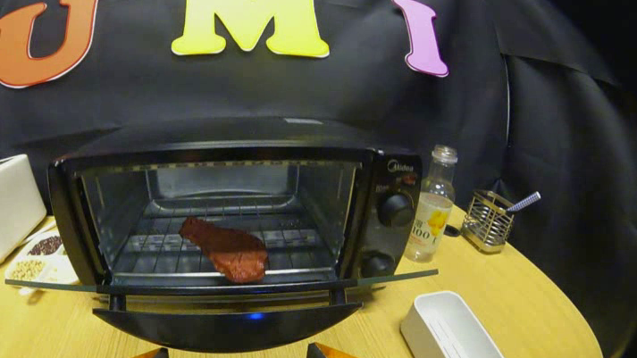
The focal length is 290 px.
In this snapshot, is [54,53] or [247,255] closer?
[247,255]

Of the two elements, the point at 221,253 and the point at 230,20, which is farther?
the point at 230,20

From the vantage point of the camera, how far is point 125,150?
177 millimetres

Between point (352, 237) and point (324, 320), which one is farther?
point (352, 237)

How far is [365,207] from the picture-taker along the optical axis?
9.50 inches

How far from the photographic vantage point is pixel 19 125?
1.101 feet

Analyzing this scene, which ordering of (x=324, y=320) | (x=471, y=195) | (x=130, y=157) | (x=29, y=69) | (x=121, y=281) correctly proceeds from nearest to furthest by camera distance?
1. (x=324, y=320)
2. (x=130, y=157)
3. (x=121, y=281)
4. (x=29, y=69)
5. (x=471, y=195)

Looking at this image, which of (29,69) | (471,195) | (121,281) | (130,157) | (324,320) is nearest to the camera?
(324,320)

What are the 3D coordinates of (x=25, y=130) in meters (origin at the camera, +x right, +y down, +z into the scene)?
(-0.569, -0.162, 0.346)

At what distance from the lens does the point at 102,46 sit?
394 millimetres

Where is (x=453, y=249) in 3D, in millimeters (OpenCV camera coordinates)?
(238, 119, 439)

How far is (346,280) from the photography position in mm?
259

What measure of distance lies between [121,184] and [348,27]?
0.605m

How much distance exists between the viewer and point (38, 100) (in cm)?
35.1

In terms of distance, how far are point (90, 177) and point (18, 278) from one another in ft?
0.760

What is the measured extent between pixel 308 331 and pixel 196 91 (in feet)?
1.713

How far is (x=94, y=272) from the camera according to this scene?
19.5 cm

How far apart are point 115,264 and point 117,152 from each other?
0.492 feet

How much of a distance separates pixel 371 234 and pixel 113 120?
0.505 meters

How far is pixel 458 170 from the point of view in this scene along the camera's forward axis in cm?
78.4

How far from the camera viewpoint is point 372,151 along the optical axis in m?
0.233

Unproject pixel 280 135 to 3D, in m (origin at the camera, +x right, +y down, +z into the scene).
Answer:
(-0.031, -0.044, 0.247)

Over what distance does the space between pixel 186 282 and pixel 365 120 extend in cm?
54.1
